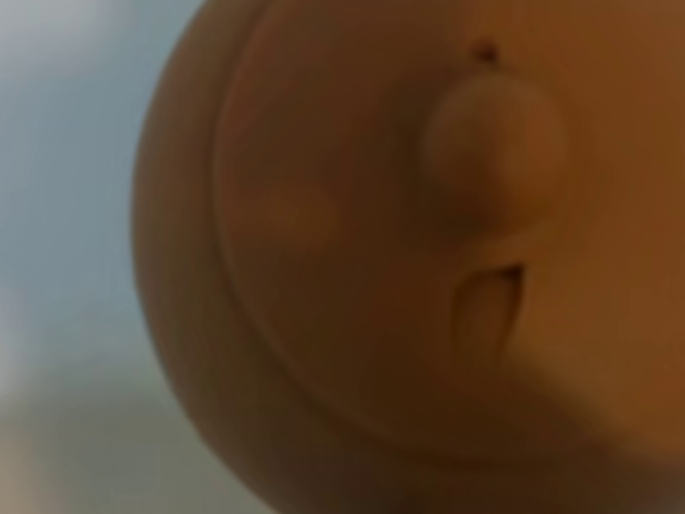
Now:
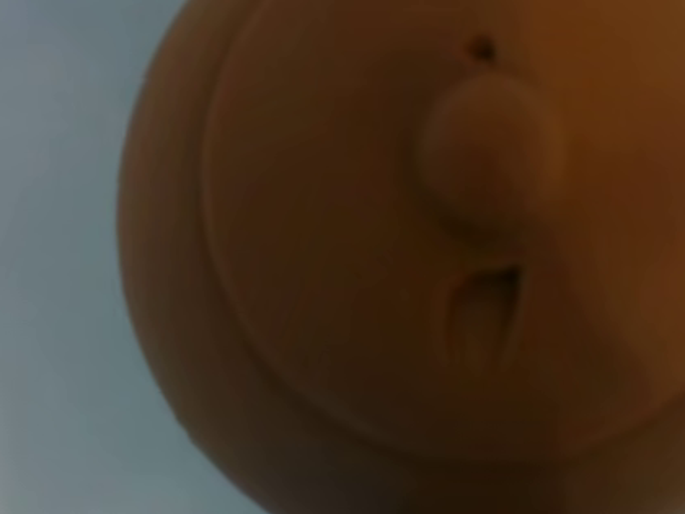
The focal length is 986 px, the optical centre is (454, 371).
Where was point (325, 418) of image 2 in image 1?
moved
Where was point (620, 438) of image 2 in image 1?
moved
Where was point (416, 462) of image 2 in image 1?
moved
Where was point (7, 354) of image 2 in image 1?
out of view
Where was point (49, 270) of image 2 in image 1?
out of view
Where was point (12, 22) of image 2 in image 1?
out of view
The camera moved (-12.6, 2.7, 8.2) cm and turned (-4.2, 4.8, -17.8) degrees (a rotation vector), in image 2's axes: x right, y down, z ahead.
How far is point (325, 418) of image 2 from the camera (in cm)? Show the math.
Match in image 1: it moved, so can't triangulate
Estimated depth ≈ 10.2 cm
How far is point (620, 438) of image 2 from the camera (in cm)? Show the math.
Match in image 1: it moved, so can't triangulate
Estimated depth ≈ 10.1 cm
